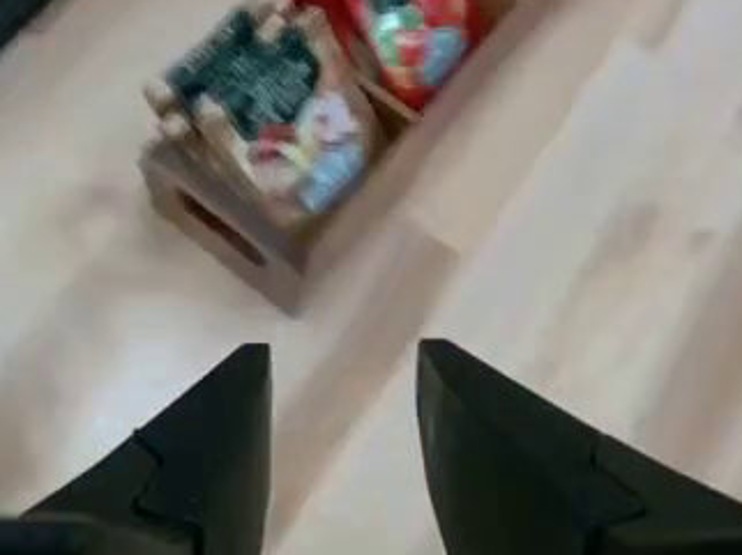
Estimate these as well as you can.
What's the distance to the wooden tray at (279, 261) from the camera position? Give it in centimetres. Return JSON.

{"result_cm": 27.3}

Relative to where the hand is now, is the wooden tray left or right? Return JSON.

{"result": "left"}

